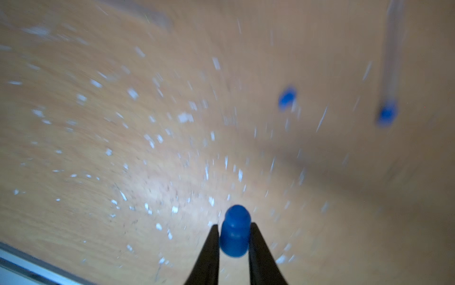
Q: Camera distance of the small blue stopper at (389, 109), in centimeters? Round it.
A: 21 centimeters.
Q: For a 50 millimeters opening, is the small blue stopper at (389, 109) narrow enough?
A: Yes.
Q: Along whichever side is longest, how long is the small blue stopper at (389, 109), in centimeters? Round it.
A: 4 centimeters.
